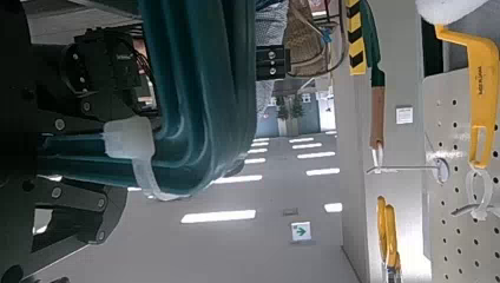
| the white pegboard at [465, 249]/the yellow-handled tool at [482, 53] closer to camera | The yellow-handled tool. |
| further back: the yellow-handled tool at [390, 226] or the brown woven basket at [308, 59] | The brown woven basket. |
